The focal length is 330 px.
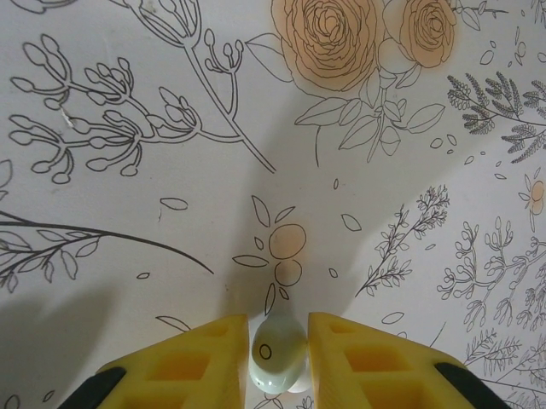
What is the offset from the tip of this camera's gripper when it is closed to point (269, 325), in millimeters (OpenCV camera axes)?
(-3, 0, 3)

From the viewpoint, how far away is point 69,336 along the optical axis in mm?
78

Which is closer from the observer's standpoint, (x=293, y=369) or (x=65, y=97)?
(x=65, y=97)

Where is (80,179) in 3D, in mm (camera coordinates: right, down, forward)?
(-44, -6, 74)

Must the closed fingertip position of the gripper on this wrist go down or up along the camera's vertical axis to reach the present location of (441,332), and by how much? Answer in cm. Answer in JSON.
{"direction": "down", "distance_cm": 2.0}

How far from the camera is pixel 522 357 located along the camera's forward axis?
7.04 inches

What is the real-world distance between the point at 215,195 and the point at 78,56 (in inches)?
1.71

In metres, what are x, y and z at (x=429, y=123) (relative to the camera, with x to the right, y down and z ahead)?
(0.056, -0.029, 0.121)

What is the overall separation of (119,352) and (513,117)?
173 millimetres

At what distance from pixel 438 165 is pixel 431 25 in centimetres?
5.0

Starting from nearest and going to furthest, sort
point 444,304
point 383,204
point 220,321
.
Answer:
point 220,321
point 383,204
point 444,304

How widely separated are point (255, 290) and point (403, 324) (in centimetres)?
6.9

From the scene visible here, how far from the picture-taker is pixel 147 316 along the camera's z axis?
0.085 metres

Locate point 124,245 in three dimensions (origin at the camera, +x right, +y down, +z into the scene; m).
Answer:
(-0.037, 0.010, 0.080)

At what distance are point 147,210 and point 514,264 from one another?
17.2 cm

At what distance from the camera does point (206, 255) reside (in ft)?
0.296

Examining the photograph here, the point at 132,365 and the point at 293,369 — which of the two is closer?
the point at 132,365

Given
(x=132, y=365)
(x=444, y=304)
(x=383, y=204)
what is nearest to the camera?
(x=132, y=365)

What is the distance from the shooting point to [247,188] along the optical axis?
0.305ft

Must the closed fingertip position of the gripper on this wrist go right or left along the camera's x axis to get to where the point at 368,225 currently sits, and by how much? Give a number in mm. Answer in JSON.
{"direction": "right", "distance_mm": 31}

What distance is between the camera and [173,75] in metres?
0.080

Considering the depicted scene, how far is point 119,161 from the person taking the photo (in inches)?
3.04

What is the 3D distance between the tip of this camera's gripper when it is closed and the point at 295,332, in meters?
0.006

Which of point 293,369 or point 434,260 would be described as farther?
point 434,260

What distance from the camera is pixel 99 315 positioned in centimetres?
8.0

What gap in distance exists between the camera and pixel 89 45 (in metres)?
0.071

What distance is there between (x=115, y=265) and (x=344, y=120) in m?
0.077
